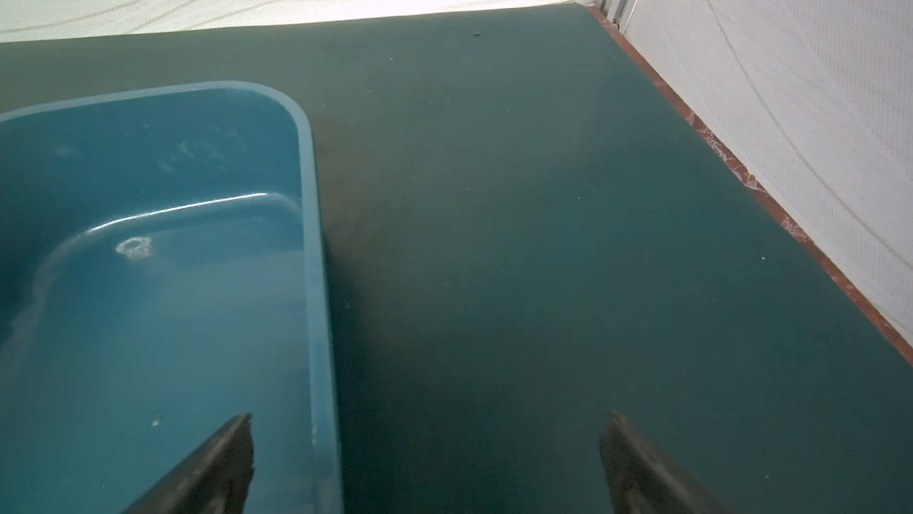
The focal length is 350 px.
Question: Point to a blue tray, then give the depth in cm.
Answer: (312, 234), 12 centimetres

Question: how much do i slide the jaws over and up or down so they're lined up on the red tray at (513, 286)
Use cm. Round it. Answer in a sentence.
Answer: I can't find the red tray in this picture.

